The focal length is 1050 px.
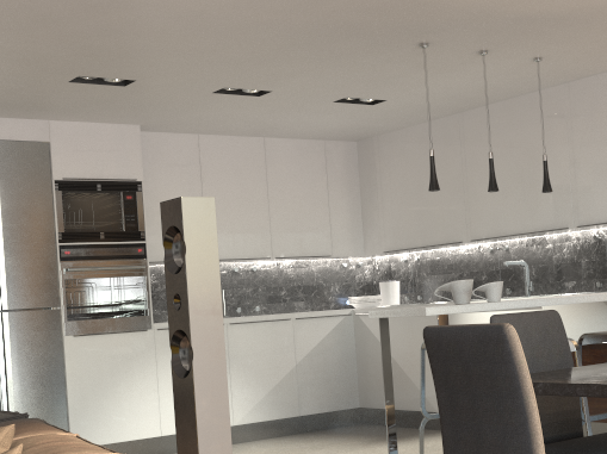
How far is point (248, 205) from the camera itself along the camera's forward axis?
29.0 ft

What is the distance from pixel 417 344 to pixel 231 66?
117 inches

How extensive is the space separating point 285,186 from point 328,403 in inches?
74.0

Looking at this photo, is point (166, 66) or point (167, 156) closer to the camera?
point (166, 66)

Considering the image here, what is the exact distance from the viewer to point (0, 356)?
7420 millimetres

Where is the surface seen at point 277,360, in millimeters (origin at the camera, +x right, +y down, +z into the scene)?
(-211, 1086, 8531)

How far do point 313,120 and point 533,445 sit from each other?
19.3 feet

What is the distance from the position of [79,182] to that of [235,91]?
1.45 m

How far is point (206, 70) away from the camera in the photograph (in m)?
6.45

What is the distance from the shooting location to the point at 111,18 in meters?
5.25

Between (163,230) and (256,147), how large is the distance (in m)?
6.86

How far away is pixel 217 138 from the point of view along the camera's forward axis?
8.74 meters

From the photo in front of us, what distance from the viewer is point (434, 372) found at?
9.65ft

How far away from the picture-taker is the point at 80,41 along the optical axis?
5.64m

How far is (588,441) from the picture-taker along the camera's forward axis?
364 cm

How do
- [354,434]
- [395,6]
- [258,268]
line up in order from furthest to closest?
[258,268] > [354,434] > [395,6]

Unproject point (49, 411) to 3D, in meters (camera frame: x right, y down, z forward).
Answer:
(-1.78, 1.30, 7.51)

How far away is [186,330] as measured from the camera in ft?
6.69

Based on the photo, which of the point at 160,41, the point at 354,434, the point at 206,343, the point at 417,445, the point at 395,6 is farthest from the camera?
the point at 354,434

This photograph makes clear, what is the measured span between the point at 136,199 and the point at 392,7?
336cm

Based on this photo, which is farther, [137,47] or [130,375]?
[130,375]

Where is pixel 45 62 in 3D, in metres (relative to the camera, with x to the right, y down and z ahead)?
(-1.42, -0.91, 6.06)

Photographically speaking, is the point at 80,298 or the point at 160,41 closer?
the point at 160,41
